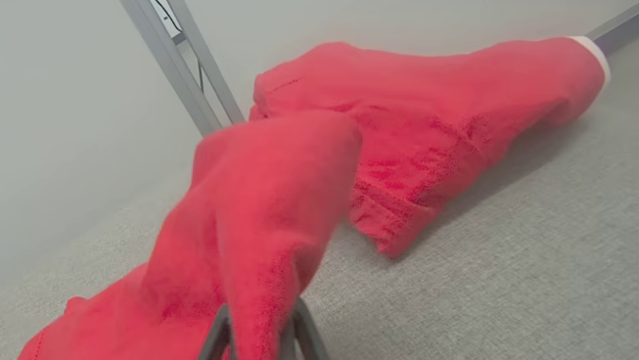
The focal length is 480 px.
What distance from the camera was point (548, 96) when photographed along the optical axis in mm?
248

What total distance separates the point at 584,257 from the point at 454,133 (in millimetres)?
77

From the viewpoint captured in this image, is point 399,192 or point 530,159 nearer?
point 399,192

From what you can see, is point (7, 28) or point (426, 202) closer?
point (426, 202)

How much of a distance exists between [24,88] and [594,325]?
0.659 meters

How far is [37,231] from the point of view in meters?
0.647

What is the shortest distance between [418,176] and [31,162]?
0.582m

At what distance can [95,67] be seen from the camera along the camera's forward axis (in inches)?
24.88

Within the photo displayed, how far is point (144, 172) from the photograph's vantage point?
68.9 cm

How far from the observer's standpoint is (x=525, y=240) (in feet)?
0.768

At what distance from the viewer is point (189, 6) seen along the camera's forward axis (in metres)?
0.662

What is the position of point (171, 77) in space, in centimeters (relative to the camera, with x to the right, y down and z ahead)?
(-20.4, -13.9, 67.6)

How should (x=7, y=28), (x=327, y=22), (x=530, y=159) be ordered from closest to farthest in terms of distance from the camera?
(x=530, y=159), (x=7, y=28), (x=327, y=22)

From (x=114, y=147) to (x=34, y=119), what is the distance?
0.345 ft

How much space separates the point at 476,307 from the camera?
21.3 cm

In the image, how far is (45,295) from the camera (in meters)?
0.368

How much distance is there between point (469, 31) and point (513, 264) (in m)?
0.674

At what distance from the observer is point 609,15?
0.924 metres

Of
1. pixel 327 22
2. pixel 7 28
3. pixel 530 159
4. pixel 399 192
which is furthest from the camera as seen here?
pixel 327 22

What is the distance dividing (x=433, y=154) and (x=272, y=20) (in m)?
0.525

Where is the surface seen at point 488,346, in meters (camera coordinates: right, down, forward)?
(0.067, 0.067, 0.193)

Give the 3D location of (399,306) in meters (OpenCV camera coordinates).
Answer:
(0.038, 0.060, 0.228)

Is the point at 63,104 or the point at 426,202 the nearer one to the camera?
the point at 426,202
